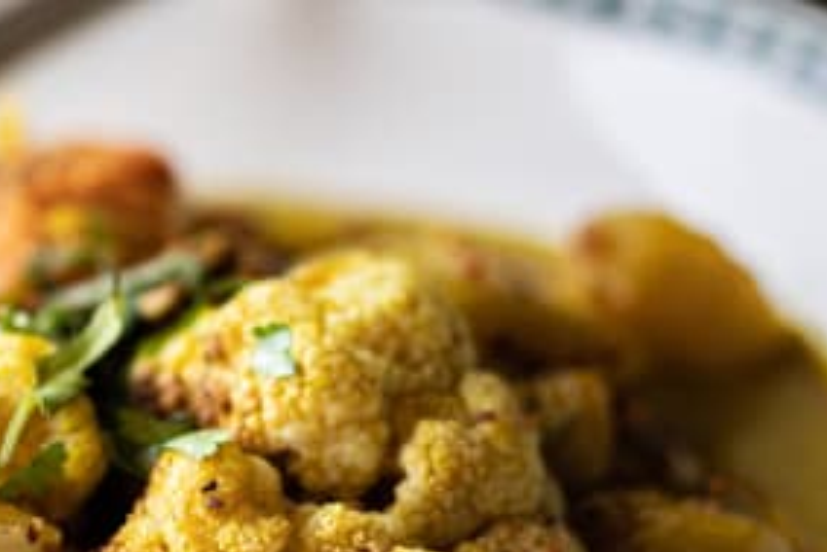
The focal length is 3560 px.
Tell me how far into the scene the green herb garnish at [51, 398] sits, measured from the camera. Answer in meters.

0.401 m

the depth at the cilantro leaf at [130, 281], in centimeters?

43.6 cm

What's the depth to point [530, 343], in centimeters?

46.3 cm

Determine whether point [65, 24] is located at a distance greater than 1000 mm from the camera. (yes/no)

no

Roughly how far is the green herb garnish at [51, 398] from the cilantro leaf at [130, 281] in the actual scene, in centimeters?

4.0 cm

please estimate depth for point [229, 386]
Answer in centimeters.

40.5 cm

